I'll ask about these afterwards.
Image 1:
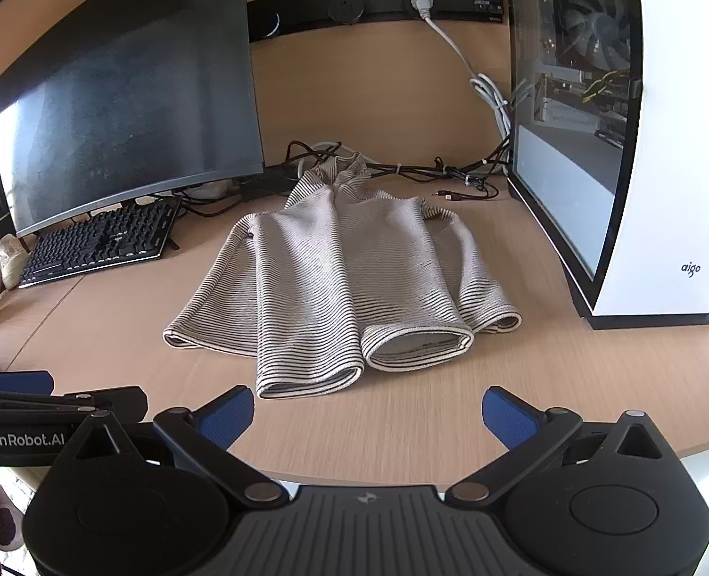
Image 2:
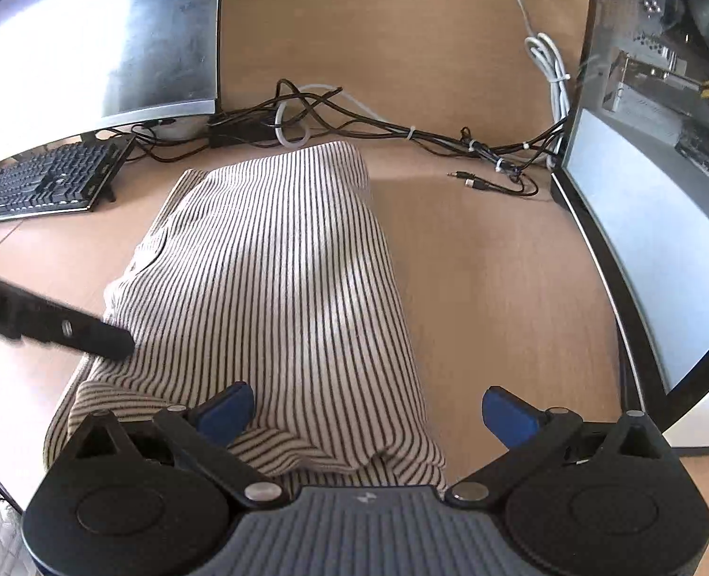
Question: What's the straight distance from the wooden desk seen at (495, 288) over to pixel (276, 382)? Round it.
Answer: The Euclidean distance from the wooden desk seen at (495, 288) to pixel (276, 382) measures 0.19 m.

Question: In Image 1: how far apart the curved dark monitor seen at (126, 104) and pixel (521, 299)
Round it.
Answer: Measured in 3D, the distance from the curved dark monitor seen at (126, 104) to pixel (521, 299) is 0.65 m.

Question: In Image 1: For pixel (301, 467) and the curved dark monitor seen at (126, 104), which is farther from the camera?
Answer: In terms of distance to the camera, between pixel (301, 467) and the curved dark monitor seen at (126, 104) the larger belongs to the curved dark monitor seen at (126, 104).

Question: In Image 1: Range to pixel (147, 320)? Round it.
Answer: Seen from the camera, pixel (147, 320) lies at a depth of 0.38 m.

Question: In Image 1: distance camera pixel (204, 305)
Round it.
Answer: Relative to the camera, pixel (204, 305) sits at a depth of 0.36 m.

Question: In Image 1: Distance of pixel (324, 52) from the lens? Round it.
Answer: Along the camera's viewing axis, pixel (324, 52) is 0.53 m out.

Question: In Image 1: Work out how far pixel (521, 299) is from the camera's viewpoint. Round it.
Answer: The distance between the lens and pixel (521, 299) is 0.33 m.

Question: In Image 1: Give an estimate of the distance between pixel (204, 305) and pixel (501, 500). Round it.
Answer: distance from pixel (204, 305) to pixel (501, 500) is roughly 0.36 m

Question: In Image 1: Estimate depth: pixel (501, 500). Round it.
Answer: From where the picture was taken, pixel (501, 500) is about 0.05 m away.

